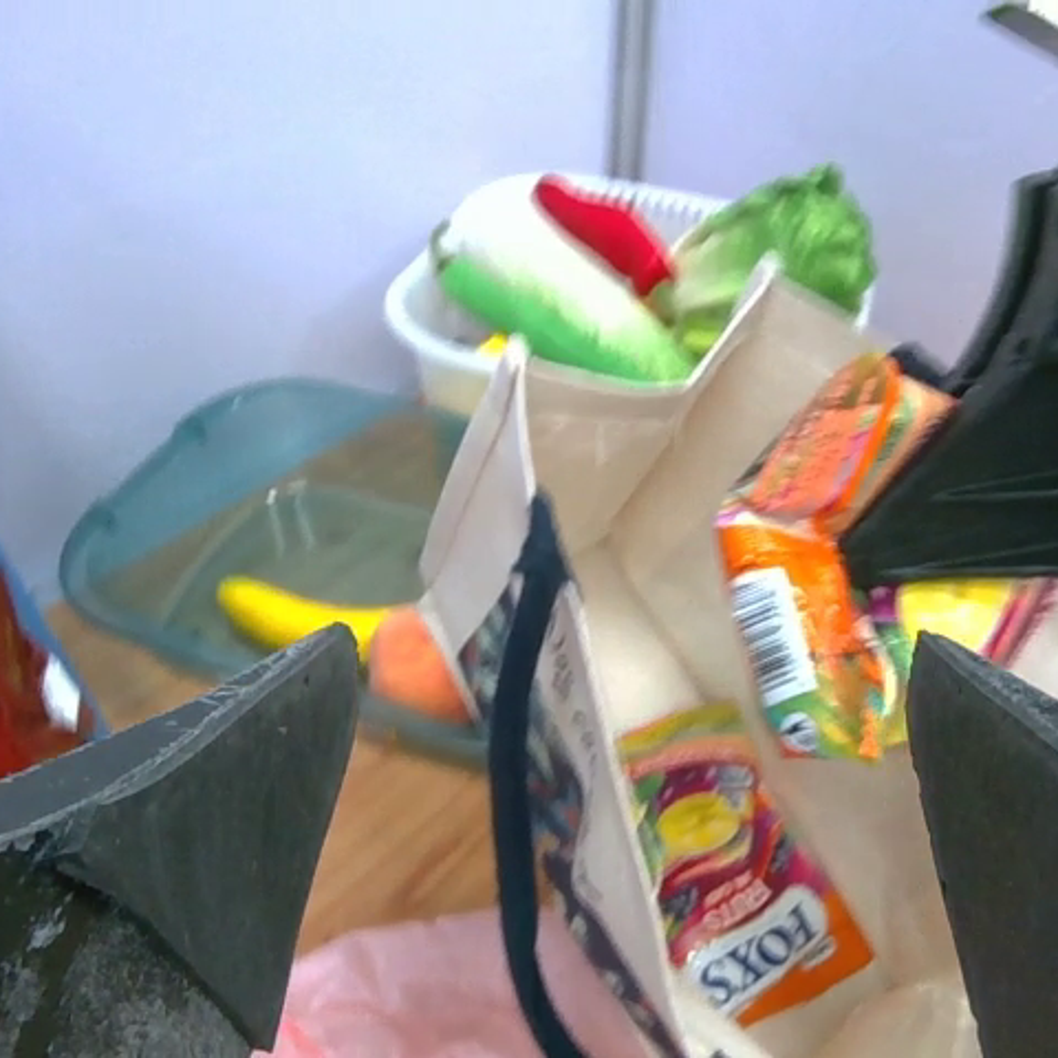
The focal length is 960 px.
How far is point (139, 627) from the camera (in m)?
0.552
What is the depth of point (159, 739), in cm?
9.6
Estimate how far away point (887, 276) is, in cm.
82.7
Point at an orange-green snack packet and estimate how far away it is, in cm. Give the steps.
Location: (768, 942)
Edges: (643, 728), (799, 1004)
Size in the image = sqrt((799 - 643)^2 + (1004 - 728)^2) = 317 px
Real size: about 16.0 cm
Distance = focal length * real size / size in the image = 960 * 16.0 / 317 = 48.5 cm
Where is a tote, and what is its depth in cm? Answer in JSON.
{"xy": [534, 638], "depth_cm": 30.6}
